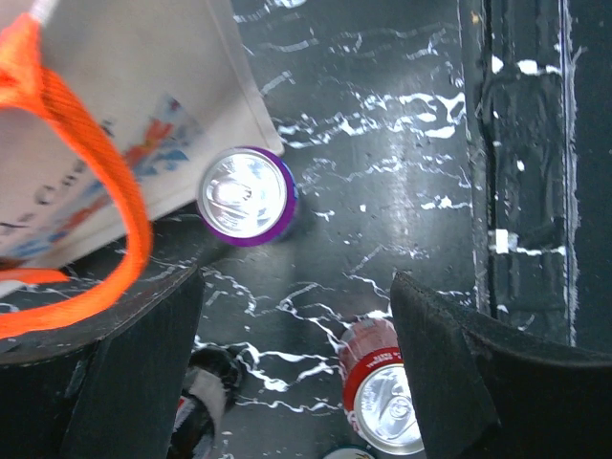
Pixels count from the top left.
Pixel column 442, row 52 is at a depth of 33.9 cm.
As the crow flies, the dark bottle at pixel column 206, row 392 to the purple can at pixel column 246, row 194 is 14.1 cm.
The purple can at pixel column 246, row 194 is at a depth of 23.0 cm.
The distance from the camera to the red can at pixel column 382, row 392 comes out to 22.1 cm.
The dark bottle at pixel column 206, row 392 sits 25.9 cm from the camera.
